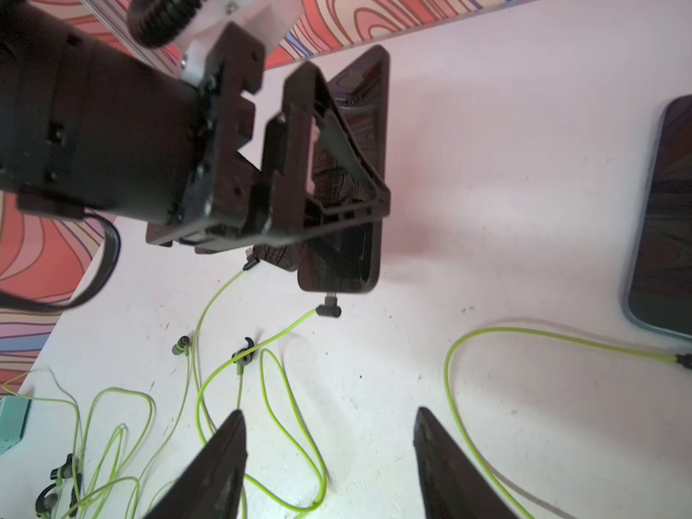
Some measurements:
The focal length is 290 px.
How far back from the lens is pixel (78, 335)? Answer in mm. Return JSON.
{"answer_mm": 434}
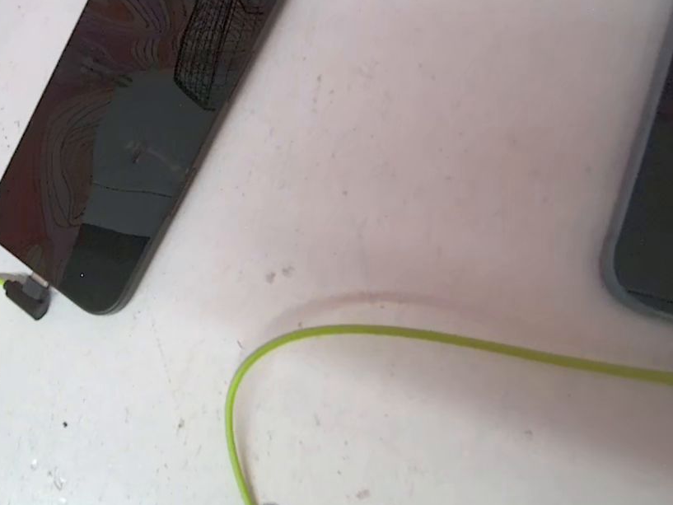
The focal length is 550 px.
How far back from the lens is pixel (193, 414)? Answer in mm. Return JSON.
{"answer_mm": 182}
